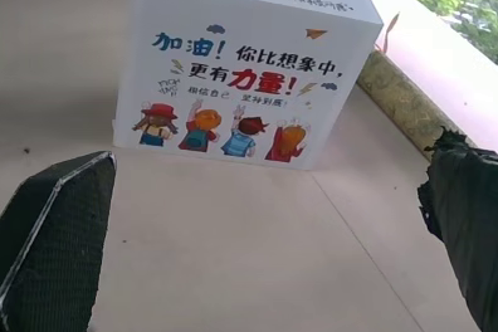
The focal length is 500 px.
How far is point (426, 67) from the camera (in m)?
0.569
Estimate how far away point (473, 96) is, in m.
0.550
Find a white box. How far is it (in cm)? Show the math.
Location: (252, 44)
Endpoints: (131, 31), (363, 61)
Size in pixels = sqrt((363 - 131)^2 + (61 - 31)^2) = 234 px
True size: about 16.5 cm
Depth = focal length * true size / size in pixels = 500 * 16.5 / 234 = 35.3 cm
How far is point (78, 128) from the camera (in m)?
0.391
